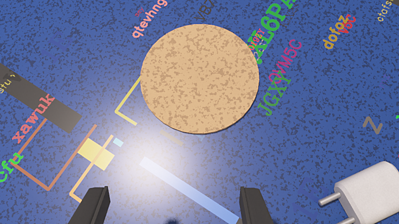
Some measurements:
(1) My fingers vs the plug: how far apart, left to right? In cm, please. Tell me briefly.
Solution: Close to 13.3 centimetres to the right.
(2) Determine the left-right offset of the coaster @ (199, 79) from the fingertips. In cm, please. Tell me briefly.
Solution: Something like 1.3 centimetres to the right.
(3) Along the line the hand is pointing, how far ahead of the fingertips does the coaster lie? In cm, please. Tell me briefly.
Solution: About 14.0 centimetres along the axis.
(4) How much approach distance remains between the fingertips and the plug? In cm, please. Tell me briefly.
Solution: 5.5 centimetres ahead.
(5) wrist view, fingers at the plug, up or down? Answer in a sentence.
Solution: That's a move down.
